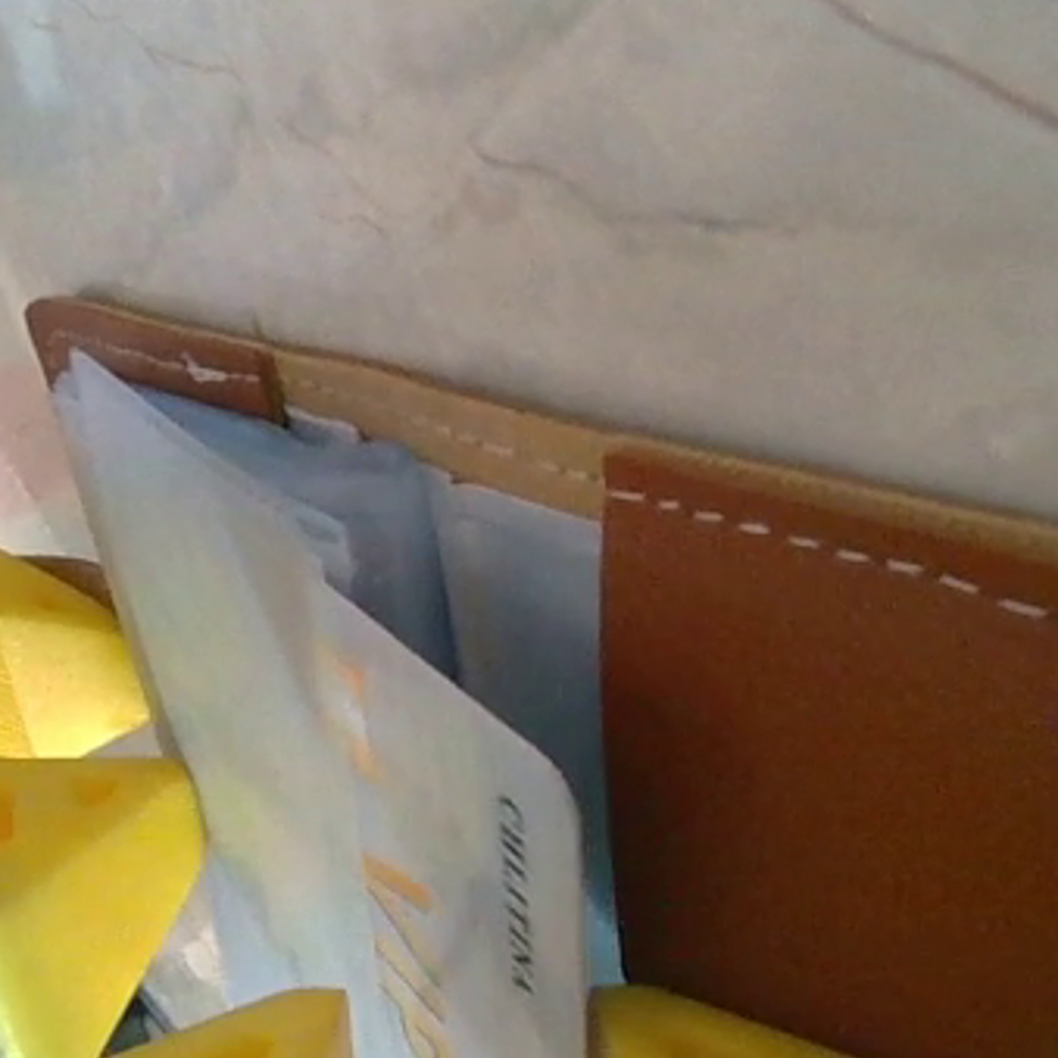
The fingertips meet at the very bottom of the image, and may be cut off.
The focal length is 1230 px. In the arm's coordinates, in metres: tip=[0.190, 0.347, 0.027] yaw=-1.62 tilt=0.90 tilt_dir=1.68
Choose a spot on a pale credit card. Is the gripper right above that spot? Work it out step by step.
Pale credit card: at (463, 897)
Going straight down, the gripper lands at: (489, 1034)
Error right in the image: about -0.004 m
Error up in the image: about 0.013 m
Image right, in the arm's axes = (cos(yaw), sin(yaw)) = (cos(-1.62), sin(-1.62)) = (-0.049, -0.999)
Image up, in the arm's axes = (-sin(yaw), cos(yaw)) = (0.999, -0.049)
Move = error right * image right + error up * image up = -0.004 * (-0.049, -0.999) + 0.013 * (0.999, -0.049) = (0.013, 0.003) m
Goal = tip + move = (0.190, 0.347) + (0.013, 0.003) = (0.203, 0.350) m
Distance to move = sqrt(0.013^2 + 0.003^2) = 0.013 m
Lined up (within 0.02 m)? 0.013 < 0.02, so yes
